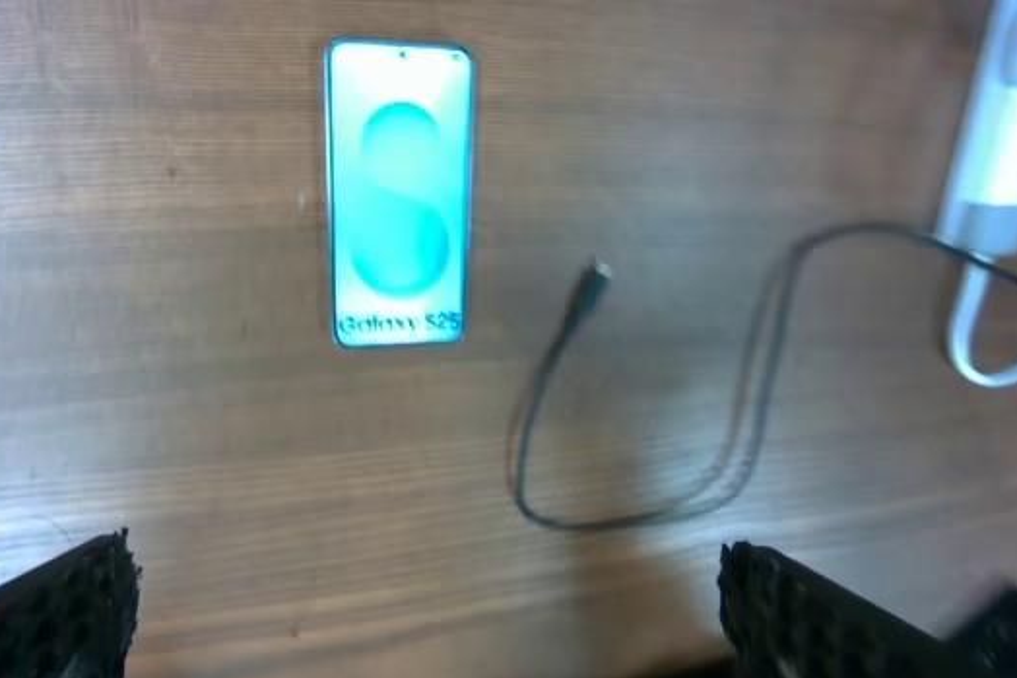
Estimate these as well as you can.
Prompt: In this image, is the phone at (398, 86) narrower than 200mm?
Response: Yes

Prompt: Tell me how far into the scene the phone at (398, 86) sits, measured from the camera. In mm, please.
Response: 295mm

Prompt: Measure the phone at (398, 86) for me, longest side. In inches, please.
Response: 6in

